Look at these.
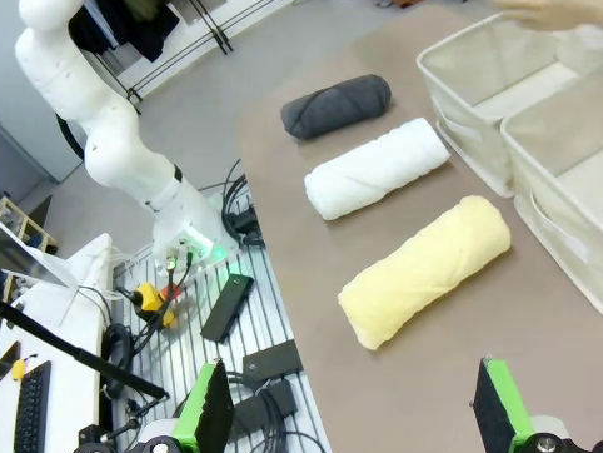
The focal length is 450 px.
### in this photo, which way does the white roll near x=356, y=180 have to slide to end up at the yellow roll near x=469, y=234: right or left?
right

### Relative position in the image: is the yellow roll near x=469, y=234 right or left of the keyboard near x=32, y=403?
right

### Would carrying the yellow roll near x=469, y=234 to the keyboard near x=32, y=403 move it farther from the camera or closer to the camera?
farther

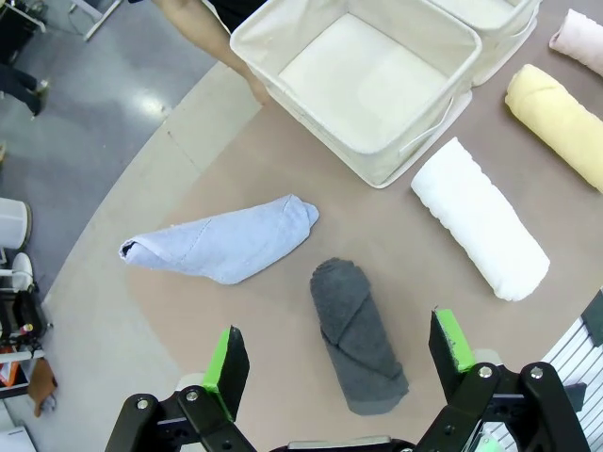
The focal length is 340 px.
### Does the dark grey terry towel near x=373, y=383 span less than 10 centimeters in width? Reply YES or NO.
YES

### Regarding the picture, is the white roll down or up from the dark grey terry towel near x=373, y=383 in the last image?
up

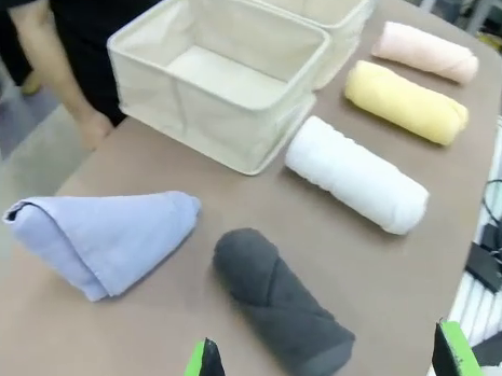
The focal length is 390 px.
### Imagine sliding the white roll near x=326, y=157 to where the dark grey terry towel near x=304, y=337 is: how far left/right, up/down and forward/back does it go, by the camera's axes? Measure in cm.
left by 3.6, down by 21.9, back by 11.6

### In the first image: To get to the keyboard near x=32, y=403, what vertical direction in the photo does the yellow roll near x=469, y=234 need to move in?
down

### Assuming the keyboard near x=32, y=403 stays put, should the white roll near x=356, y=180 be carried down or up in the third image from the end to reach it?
down

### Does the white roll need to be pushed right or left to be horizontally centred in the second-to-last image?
left

